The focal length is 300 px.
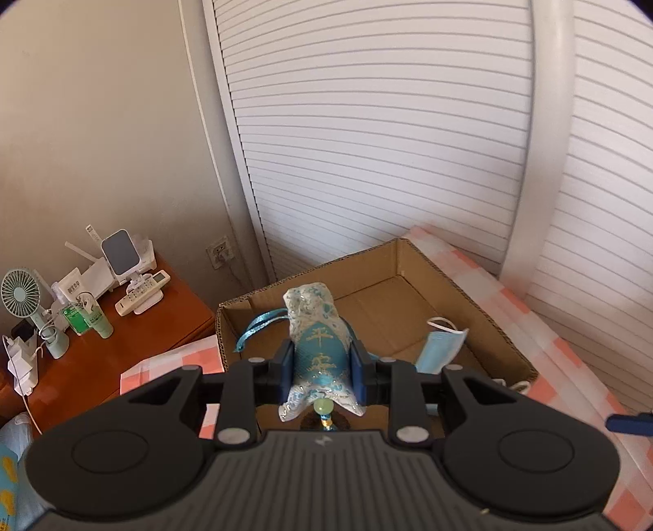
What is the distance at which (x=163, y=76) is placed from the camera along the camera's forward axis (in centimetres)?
59.0

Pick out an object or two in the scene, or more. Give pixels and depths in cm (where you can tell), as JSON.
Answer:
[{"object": "open cardboard box", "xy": [477, 313], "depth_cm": 28.0}, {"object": "fan", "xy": [24, 302]}, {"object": "wooden nightstand", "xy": [122, 347], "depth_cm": 47.2}]

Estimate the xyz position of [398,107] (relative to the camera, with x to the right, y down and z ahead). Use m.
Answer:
(0.119, -0.265, 0.422)

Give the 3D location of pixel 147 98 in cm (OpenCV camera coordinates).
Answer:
(-45.1, -45.2, 58.9)

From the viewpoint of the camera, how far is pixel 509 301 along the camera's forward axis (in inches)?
14.62

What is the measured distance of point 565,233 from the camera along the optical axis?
0.995 feet

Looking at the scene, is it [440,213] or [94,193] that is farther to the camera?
[94,193]

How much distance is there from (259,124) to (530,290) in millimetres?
689

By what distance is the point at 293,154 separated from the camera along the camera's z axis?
66.6 cm

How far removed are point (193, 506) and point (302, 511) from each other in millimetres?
19

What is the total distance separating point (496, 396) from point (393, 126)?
18.60 inches

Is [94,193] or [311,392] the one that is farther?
[94,193]

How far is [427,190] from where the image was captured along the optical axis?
1.573 feet

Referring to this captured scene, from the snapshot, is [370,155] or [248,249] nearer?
[370,155]

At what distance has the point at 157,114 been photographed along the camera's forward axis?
631 mm

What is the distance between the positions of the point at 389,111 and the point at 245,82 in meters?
0.41

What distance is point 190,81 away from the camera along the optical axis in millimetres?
649

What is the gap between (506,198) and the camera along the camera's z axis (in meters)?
0.38
